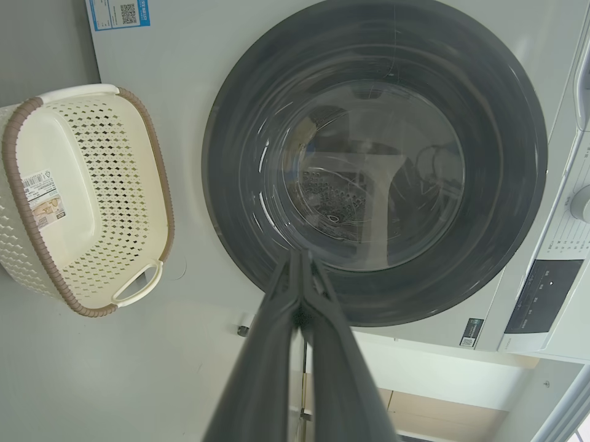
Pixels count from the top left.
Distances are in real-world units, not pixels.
Measured point to point, the spot at 183,256 and the spot at 433,228 are 44.5 centimetres apart.
As far as I can tell, the spot at 198,197 is 52.1 centimetres from the camera.
The spot at 183,256 sits 57.6 centimetres from the camera.
As far as I can tell, the spot at 115,122 is 43.3 centimetres from the camera.
Seen from the camera, the spot at 538,307 lies at a depth of 45.0 centimetres.
